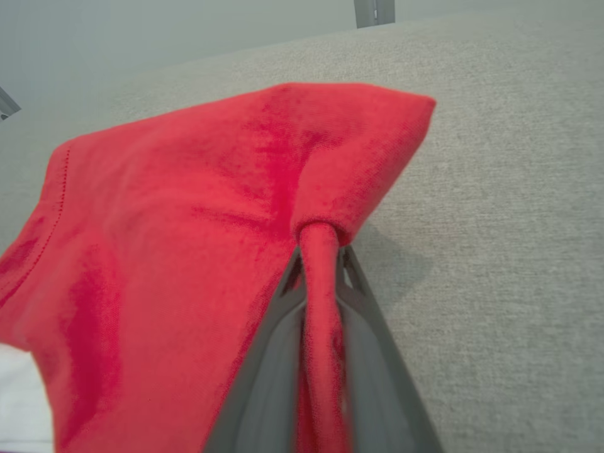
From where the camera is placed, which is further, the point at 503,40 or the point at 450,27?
the point at 450,27

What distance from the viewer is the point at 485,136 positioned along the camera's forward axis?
0.543 feet

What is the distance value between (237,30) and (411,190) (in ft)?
2.10

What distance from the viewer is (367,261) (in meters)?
0.14

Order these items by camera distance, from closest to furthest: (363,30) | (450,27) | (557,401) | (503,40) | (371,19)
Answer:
1. (557,401)
2. (503,40)
3. (450,27)
4. (363,30)
5. (371,19)

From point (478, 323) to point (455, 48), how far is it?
21.9 cm

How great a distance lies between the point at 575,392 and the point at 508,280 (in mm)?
42

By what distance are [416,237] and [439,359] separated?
52 millimetres

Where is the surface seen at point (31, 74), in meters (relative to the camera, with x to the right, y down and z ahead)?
(-0.700, -0.394, 0.789)

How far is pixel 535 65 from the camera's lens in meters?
0.20

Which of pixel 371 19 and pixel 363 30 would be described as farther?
pixel 371 19

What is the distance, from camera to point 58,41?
70.8 cm

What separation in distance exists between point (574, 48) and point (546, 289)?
0.20 m

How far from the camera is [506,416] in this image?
98mm

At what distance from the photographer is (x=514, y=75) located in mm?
194

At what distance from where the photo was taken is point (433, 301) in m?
0.12

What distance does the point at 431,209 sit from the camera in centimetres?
14.6

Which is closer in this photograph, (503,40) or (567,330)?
(567,330)

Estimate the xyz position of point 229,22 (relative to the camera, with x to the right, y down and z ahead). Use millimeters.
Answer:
(-146, -413, 624)

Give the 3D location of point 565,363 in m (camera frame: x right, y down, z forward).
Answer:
(0.091, 0.047, 0.101)

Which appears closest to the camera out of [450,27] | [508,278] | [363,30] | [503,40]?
[508,278]

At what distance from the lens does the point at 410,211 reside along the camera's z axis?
0.15 meters

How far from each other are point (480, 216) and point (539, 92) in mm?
107
